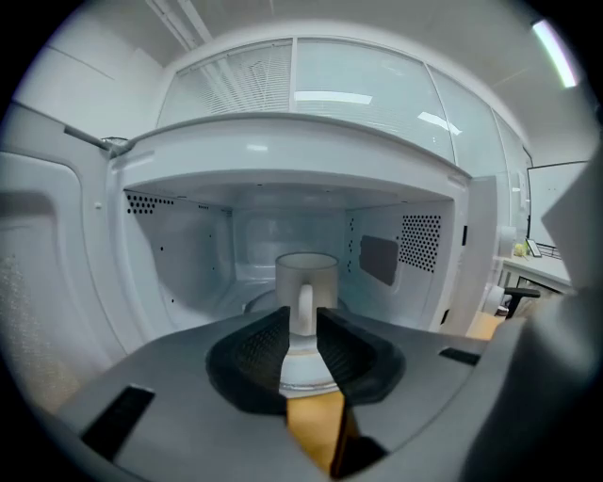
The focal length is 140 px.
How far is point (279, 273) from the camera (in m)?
0.16
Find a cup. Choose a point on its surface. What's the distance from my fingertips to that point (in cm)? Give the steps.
Where the fingertips would meet: pixel (313, 305), depth ≈ 11.0 cm
Cup: pixel (306, 277), depth ≈ 13.9 cm
Forward = object depth − fingertip depth = 13.9 − 11.0 = 2.9 cm
Right of the fingertips ≈ -0.5 cm
Down from the fingertips ≈ -1.6 cm
Straight-line distance = √(forward² + right² + down²) = √(2.9² + (-0.5)² + (-1.6)²) = 3.3 cm
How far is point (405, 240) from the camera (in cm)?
17.0
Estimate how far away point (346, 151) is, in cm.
7.3
